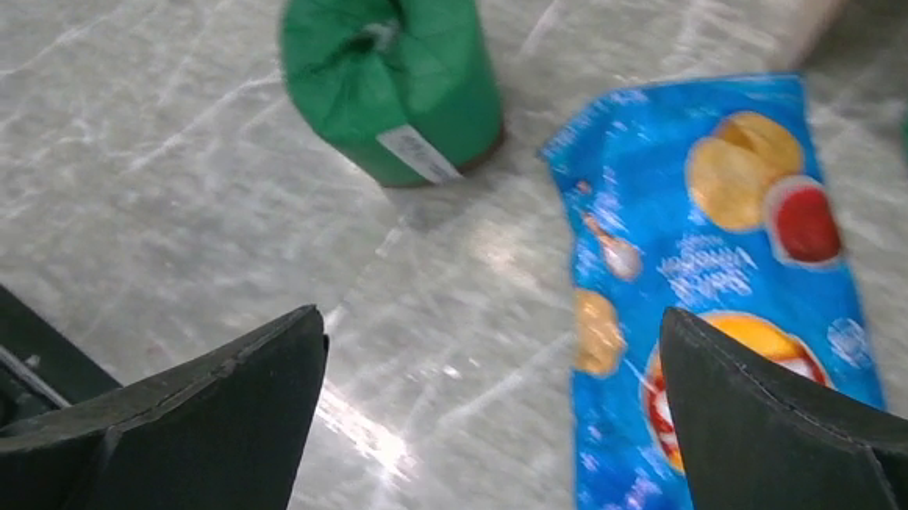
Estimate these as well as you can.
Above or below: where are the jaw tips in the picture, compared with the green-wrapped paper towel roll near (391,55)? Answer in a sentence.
The jaw tips appear below the green-wrapped paper towel roll near (391,55) in the picture.
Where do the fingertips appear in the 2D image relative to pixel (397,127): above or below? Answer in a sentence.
In the 2D image, the fingertips are below pixel (397,127).
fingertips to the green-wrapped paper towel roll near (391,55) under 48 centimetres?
yes
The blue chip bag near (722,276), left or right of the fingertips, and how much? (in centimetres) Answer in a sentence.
Lining my fingers up with the blue chip bag near (722,276) takes a sideways move of 12.4 centimetres right.
